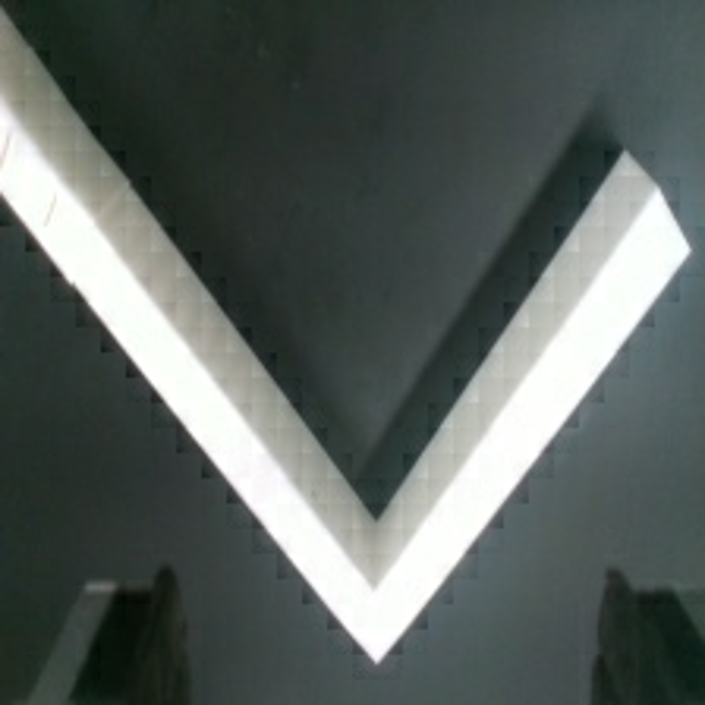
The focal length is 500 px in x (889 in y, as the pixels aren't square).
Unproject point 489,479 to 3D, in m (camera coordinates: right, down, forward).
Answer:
(0.057, 0.033, 0.217)

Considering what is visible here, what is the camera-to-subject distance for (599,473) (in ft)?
0.801

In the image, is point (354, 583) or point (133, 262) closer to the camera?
point (133, 262)

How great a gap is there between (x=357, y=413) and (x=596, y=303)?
0.109 m

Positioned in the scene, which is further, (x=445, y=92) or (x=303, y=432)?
(x=303, y=432)

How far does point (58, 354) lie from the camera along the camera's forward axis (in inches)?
9.72

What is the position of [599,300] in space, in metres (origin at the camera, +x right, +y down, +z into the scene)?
(0.093, -0.010, 0.192)

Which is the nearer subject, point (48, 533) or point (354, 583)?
point (354, 583)

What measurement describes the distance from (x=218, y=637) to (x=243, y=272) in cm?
13.2

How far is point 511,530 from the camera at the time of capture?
10.13 inches

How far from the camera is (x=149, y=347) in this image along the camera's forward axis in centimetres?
21.1

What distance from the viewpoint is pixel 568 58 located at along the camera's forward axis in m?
0.196

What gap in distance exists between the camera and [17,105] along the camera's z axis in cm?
19.2

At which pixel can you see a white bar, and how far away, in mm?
[363, 520], 244 mm

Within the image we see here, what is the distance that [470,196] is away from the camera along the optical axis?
213 millimetres

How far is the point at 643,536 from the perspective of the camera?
0.252m

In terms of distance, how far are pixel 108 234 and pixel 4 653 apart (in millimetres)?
204

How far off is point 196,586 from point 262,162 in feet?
0.480
